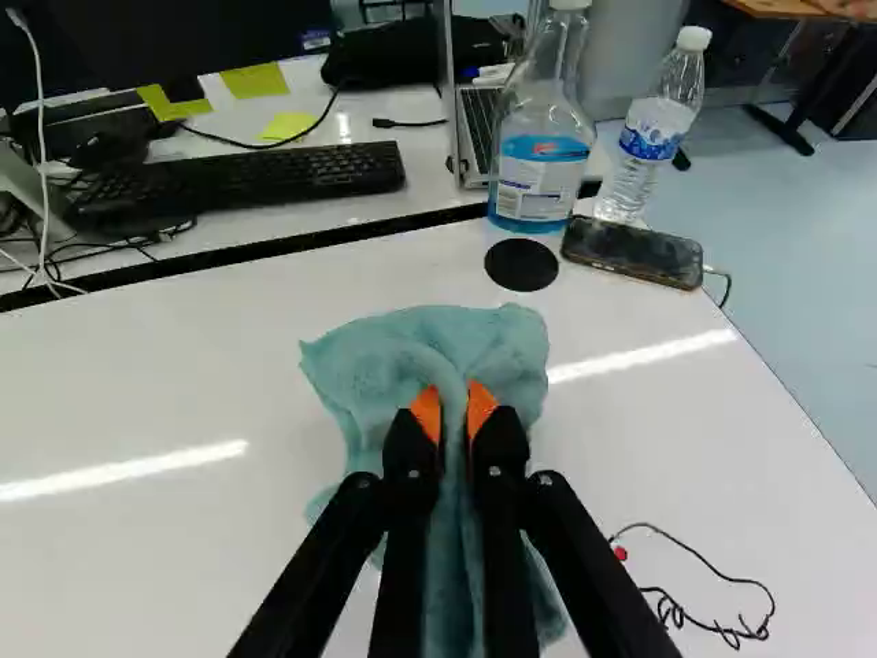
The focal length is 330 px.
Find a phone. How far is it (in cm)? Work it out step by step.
Pixel: (655, 257)
Edge pixels: (565, 235), (702, 268)
Apparent size = √((702 - 565)² + (268 - 235)²) = 141 px
Real size ≈ 16.4 cm
Distance = focal length · real size / apparent size = 330 · 16.4 / 141 = 38.4 cm
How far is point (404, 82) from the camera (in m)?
0.655
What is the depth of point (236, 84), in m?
0.438
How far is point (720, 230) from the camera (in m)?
1.537
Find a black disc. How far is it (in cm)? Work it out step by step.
Pixel: (518, 263)
Edge pixels: (484, 265), (558, 265)
Apparent size = 558 - 484 = 74 px
Real size ≈ 9.1 cm
Distance = focal length · real size / apparent size = 330 · 9.1 / 74 = 40.6 cm
